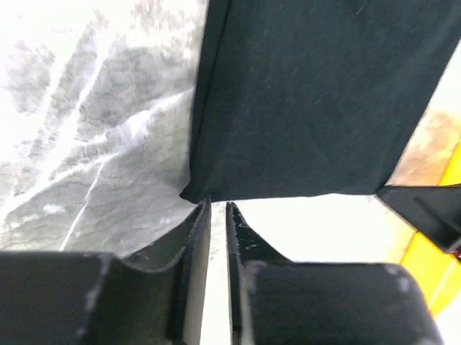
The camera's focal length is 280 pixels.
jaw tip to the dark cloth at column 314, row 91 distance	106 mm
